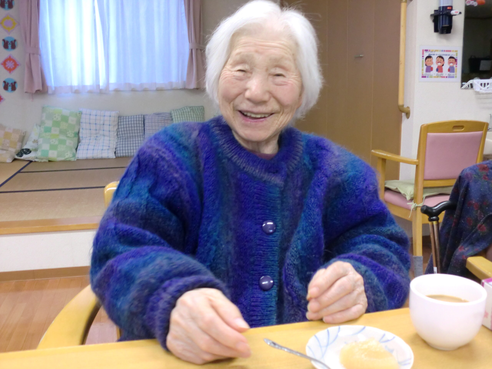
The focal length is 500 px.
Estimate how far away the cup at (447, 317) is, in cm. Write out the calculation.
Opposite edges: (409, 309), (484, 309)
Real span ≈ 10.2 cm
Apparent span = 484 - 409 = 75 px
Depth = focal length * real span / apparent span = 500 * 10.2 / 75 = 68.0 cm
